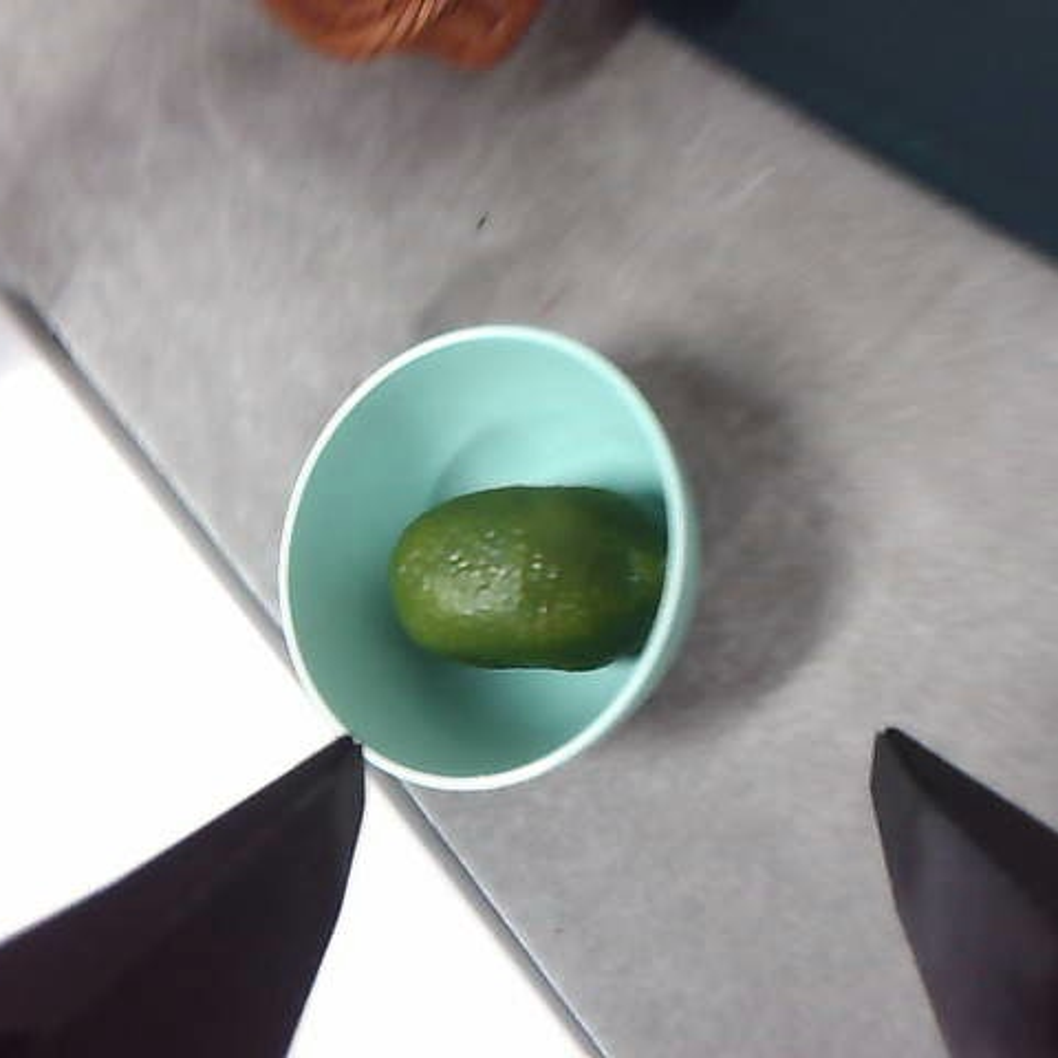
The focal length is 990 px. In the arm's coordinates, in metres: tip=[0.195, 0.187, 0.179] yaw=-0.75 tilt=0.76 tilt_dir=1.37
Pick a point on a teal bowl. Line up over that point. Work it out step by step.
Teal bowl: pixel (483, 406)
Where the gripper would land: (877, 778)
Gap right in the picture ≈ -0.102 m
Gap up in the picture ≈ 0.105 m
Picture right, in the arm's axes = (cos(yaw), sin(yaw)) = (cos(-0.75), sin(-0.75)) = (0.732, -0.682)
Picture up, in the arm's axes = (-sin(yaw), cos(yaw)) = (0.682, 0.732)
Move = gap right · picture right + gap up · picture up = -0.102 · (0.732, -0.682) + 0.105 · (0.682, 0.732) = (-0.003, 0.146) m
Target = tip + move = (0.195, 0.187) + (-0.003, 0.146) = (0.192, 0.333) m
Distance to move = √((-0.003)² + 0.146²) = 0.146 m
Already lined up (within 0.02 m)? 0.146 ≥ 0.02, so no
